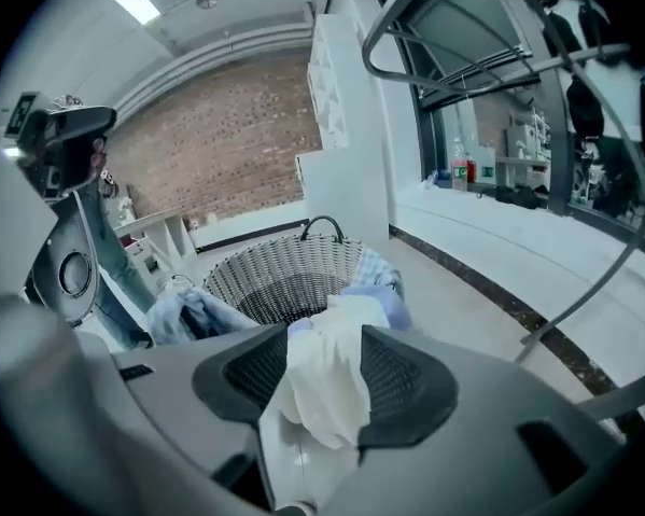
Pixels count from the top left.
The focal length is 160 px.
Query: camera distance: the spot at (x=320, y=128) less than the spot at (x=271, y=193)?
Result: Yes.
Query: 100 centimetres — is the spot at (x=266, y=159) closer than that to the camera?
Result: No.
Query: Depth reading at the spot at (x=446, y=169)? Write numbers in words.
Result: One hundred four centimetres.
Query: Give me the range from the camera to the spot at (x=446, y=223). Write numbers in words.
Result: Seventy-two centimetres.
Query: Quick one: depth of the spot at (x=272, y=217)? Write numbers in words.
Result: Two hundred eighteen centimetres.
Query: Give me the range from the camera to the spot at (x=224, y=107). Write numbers in words.
Result: One hundred forty-four centimetres.
